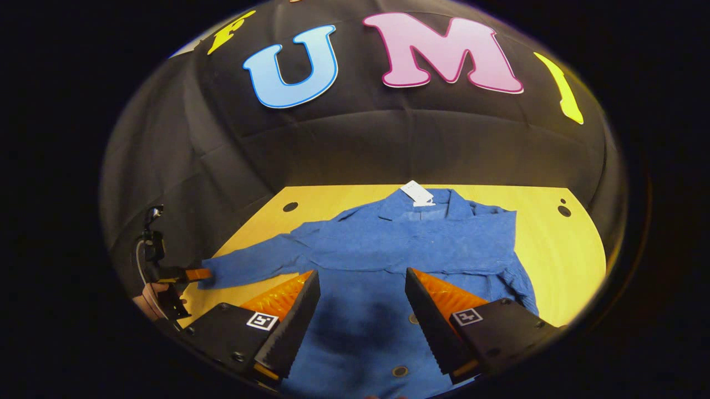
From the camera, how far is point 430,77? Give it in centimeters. 29.3 cm.
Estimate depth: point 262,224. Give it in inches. 20.5 in.
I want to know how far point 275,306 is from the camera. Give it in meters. 0.082 m.
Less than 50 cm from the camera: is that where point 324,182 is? No.
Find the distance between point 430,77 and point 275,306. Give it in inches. 20.4 in.
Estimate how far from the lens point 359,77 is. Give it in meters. 0.343 m.
